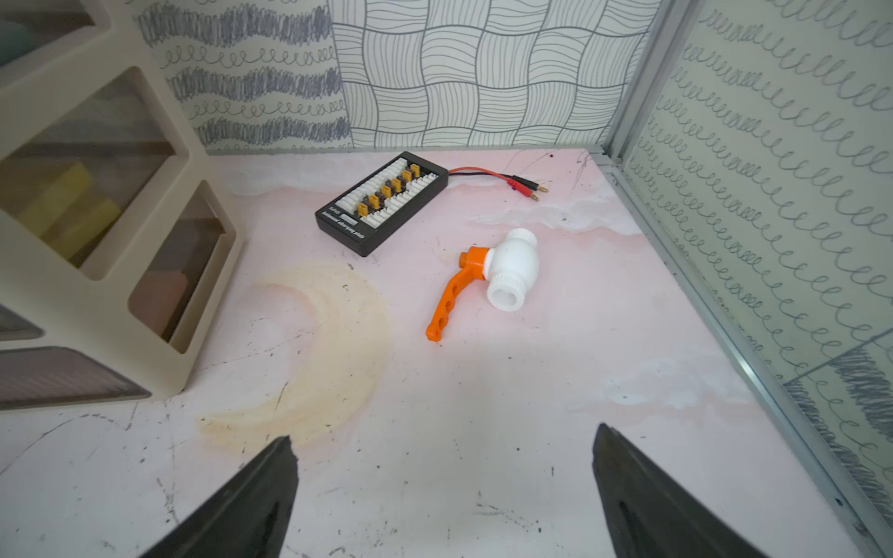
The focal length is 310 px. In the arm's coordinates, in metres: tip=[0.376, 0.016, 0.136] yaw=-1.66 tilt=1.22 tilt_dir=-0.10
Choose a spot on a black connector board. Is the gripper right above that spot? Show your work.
Black connector board: pixel (364, 215)
Spot straight below the gripper: (435, 519)
Offset right in the picture ~ -0.079 m
Offset up in the picture ~ 0.232 m
Picture right, in the arm's axes = (cos(yaw), sin(yaw)) = (cos(-1.66), sin(-1.66)) = (-0.089, -0.996)
Picture up, in the arm's axes = (-sin(yaw), cos(yaw)) = (0.996, -0.089)
Move = offset right * picture right + offset up * picture up = -0.079 * (-0.089, -0.996) + 0.232 * (0.996, -0.089) = (0.238, 0.058) m
Target = tip + move = (0.376, 0.016) + (0.238, 0.058) = (0.614, 0.074) m
Distance to move = sqrt(0.238**2 + 0.058**2) = 0.245 m
Lined up (within 0.02 m)? 0.245 >= 0.02, so no
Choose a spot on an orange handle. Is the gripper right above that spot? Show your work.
Orange handle: pixel (472, 258)
Spot straight below the gripper: (435, 519)
Offset right in the picture ~ 0.028 m
Offset up in the picture ~ 0.168 m
Picture right, in the arm's axes = (cos(yaw), sin(yaw)) = (cos(-1.66), sin(-1.66)) = (-0.089, -0.996)
Picture up, in the arm's axes = (-sin(yaw), cos(yaw)) = (0.996, -0.089)
Move = offset right * picture right + offset up * picture up = 0.028 * (-0.089, -0.996) + 0.168 * (0.996, -0.089) = (0.165, -0.043) m
Target = tip + move = (0.376, 0.016) + (0.165, -0.043) = (0.541, -0.027) m
Distance to move = sqrt(0.165**2 + (-0.043)**2) = 0.171 m
Lined up (within 0.02 m)? 0.171 >= 0.02, so no
